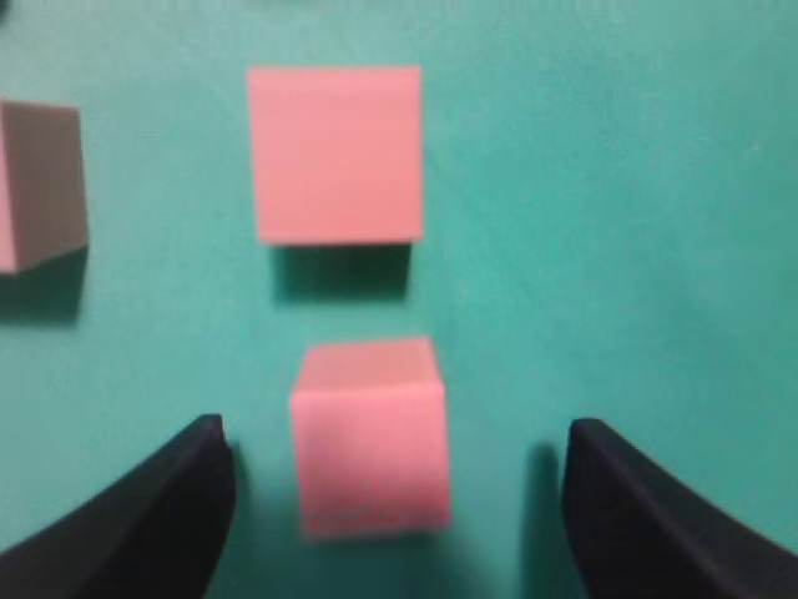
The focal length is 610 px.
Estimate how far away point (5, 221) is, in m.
0.109
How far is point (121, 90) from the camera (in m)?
0.132
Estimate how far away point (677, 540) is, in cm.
7.7
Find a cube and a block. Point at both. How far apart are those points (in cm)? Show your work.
Cube: at (43, 190), depth ≈ 11.9 cm
Block: at (337, 131), depth ≈ 10.7 cm
Difference in the image plane ≈ 5.8 cm
Depth difference = 11.9 - 10.7 = 1.2 cm
Distance = sqrt(difference in the image plane^2 + depth difference^2) = sqrt(5.8^2 + 1.2^2) = 5.9 cm
